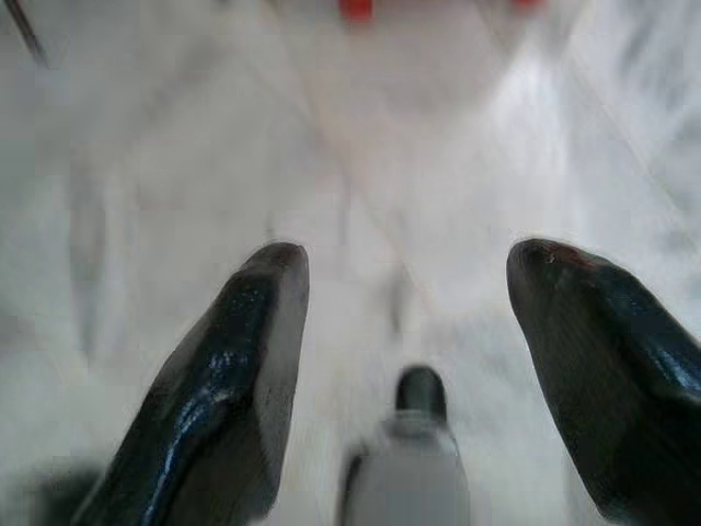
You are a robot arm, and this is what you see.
> Answer this for the image: the surface at (328,399) closer to the camera than the surface at (87,141)? Reply YES or NO.
YES
> Compute the depth of the surface at (399,37) in camera coordinates. Give it in inches. Answer in a sentence.
The camera is 33.2 in from the surface at (399,37).
> How far from the surface at (328,399) is the surface at (87,141)? Give it in inches. Tell me briefly.
Best guess: 27.6 in.
> Which object, the surface at (199,143) or the surface at (342,404), has more distance to the camera? Answer in a sentence.
The surface at (199,143) is farther.
> Looking at this photo, what's the depth of the surface at (578,78)? Give it in inches. Tell me briefly.
27.9 in.
> Please report the distance between the lens and the surface at (458,356). Give it in inches. Answer in a sentence.
I'd estimate 24.3 in.
> What distance is there between the surface at (199,143) and the surface at (342,404)? Give it in inches. Answer in a sentence.
It's about 21.7 in.
